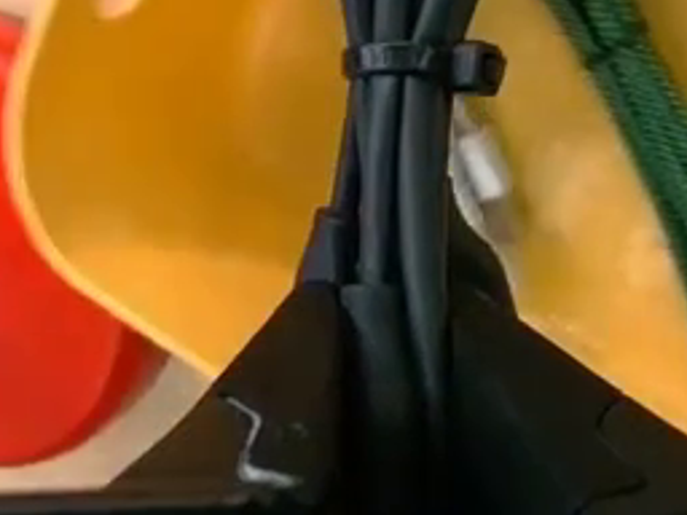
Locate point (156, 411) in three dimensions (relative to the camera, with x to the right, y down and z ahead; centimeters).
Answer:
(-6.0, 4.9, 28.4)

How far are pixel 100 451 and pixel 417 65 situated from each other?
23.7cm

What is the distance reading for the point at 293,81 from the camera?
228 millimetres

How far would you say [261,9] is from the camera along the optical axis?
22.2 cm

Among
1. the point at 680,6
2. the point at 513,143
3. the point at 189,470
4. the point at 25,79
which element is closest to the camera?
the point at 189,470

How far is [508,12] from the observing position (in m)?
0.207

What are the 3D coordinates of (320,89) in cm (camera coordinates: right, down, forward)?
(-0.6, -4.4, 22.6)

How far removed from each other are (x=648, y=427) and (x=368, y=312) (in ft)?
0.101

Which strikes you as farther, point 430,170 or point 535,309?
point 535,309

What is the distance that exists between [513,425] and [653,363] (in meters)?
0.163

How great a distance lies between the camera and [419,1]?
0.317 feet

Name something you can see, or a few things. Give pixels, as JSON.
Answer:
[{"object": "green cord", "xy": [677, 173]}, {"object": "strands", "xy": [390, 269]}]

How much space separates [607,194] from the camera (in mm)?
215

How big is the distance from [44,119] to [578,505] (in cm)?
14.4

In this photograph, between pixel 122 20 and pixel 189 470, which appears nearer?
pixel 189 470

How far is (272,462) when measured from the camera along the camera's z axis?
65 millimetres

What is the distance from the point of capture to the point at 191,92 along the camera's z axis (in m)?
0.218

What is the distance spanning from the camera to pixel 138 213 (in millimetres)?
196
